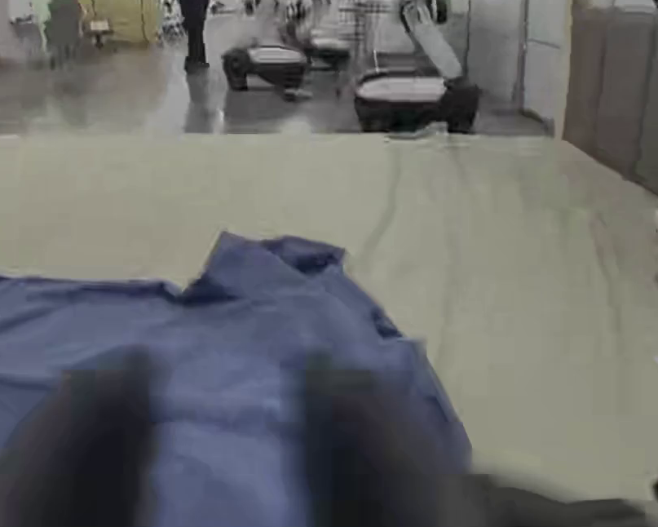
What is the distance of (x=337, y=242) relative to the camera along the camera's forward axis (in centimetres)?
63.4

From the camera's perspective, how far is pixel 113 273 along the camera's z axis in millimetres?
526

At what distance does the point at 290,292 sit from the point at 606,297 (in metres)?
0.394

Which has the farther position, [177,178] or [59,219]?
[177,178]

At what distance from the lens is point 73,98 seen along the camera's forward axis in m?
3.690

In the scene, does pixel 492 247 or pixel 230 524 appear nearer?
pixel 230 524

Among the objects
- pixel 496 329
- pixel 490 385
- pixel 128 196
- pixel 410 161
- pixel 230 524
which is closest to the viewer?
pixel 230 524

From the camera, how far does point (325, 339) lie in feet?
1.431

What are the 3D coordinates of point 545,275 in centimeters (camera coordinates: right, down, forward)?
(28.3, 2.6, 57.7)

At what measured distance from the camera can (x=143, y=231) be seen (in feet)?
2.066

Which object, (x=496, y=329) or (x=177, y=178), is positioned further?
(x=177, y=178)

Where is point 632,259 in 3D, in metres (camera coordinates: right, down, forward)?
(0.450, 0.017, 0.606)

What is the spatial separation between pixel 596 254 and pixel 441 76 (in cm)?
217.6

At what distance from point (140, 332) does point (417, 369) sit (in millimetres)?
266

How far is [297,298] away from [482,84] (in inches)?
152.77

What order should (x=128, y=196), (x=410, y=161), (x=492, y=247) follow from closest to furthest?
(x=492, y=247) → (x=128, y=196) → (x=410, y=161)

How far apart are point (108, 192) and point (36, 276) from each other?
289 mm

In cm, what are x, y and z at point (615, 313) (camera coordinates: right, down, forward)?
(34.5, 7.5, 50.3)

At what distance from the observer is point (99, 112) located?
3219 mm

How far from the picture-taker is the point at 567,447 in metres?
0.354

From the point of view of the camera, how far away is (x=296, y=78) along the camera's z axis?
3698 millimetres

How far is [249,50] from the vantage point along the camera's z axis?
3538 mm

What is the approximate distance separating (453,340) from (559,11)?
297.2 centimetres
